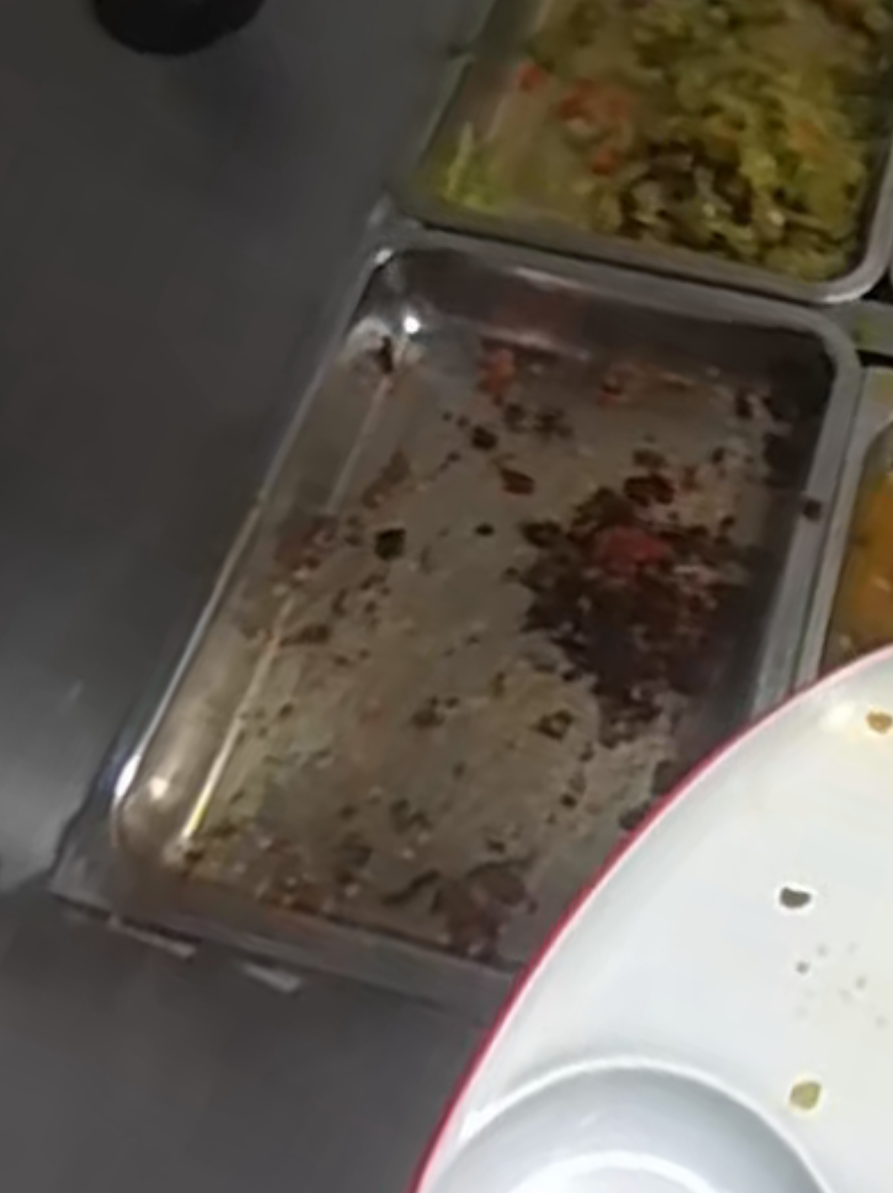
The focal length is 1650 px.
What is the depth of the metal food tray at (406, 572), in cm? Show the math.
Edges: (674, 282), (308, 969)
Physical span ≈ 35.6 cm
Span in the image = √((674 - 308)² + (969 - 282)²) = 778 px
Distance from the camera = focal length × physical span / span in the image = 1650 × 35.6 / 778 = 75.5 cm
